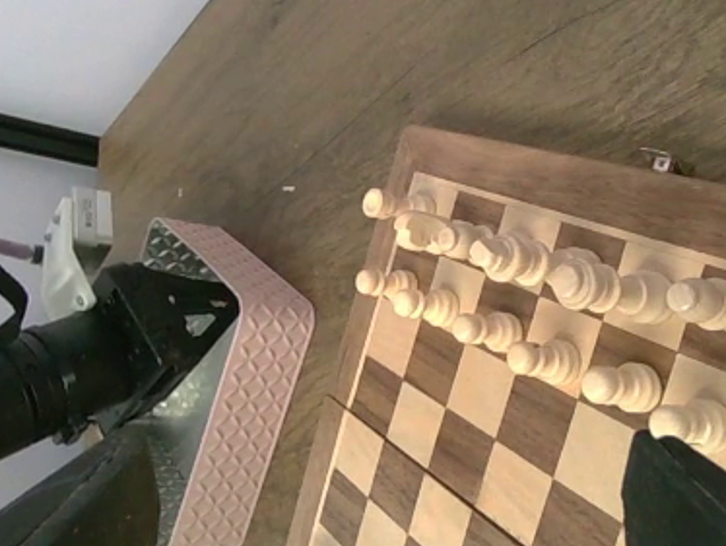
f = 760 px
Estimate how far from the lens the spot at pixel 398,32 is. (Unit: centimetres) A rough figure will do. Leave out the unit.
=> 43
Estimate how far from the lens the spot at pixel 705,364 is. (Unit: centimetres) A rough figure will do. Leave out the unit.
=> 24
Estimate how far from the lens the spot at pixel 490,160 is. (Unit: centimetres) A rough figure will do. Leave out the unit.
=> 32
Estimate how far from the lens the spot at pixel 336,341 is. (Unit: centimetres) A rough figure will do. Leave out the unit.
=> 44
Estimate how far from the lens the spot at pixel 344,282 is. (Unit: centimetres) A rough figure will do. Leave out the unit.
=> 44
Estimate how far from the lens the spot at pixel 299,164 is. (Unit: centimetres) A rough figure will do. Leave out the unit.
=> 50
